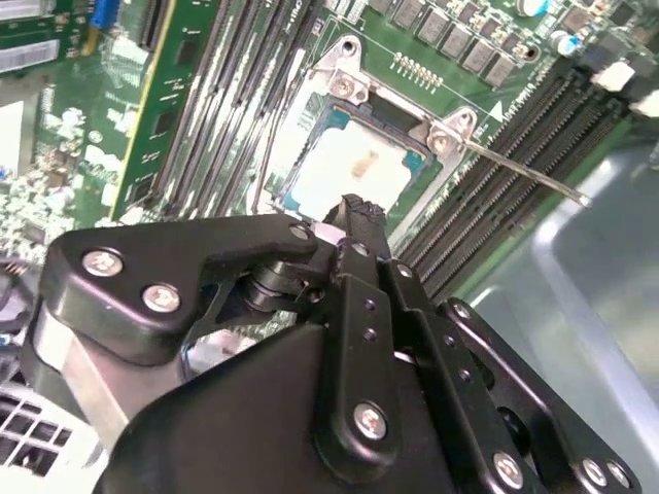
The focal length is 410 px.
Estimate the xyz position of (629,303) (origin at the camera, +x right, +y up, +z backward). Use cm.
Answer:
(10.7, -2.1, -14.3)

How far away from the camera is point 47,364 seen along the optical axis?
0.071m

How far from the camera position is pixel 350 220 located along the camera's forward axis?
14.4 centimetres

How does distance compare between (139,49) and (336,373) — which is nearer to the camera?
(336,373)

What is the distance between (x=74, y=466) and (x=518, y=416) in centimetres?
24.5

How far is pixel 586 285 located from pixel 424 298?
0.287ft

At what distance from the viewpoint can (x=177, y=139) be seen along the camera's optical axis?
178 mm

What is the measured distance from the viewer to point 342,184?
7.15 inches

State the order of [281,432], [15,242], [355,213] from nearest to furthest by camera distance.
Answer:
[281,432]
[355,213]
[15,242]

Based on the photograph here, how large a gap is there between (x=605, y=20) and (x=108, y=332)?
0.608 feet

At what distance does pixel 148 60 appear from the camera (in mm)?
164

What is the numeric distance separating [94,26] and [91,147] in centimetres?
5.7

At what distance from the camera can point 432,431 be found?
76mm

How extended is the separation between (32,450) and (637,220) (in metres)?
0.318

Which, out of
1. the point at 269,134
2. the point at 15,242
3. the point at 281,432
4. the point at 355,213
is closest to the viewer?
the point at 281,432

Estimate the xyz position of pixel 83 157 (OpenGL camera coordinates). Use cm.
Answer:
(-11.5, 4.1, -19.1)

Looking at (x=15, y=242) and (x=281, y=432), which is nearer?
(x=281, y=432)

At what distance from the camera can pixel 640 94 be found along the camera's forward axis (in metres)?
0.144

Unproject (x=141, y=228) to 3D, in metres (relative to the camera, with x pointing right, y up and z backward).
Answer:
(-0.037, 0.003, -0.081)

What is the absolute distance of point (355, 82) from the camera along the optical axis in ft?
0.523

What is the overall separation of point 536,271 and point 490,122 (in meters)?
0.071

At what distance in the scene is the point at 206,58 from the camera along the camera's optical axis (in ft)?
0.522
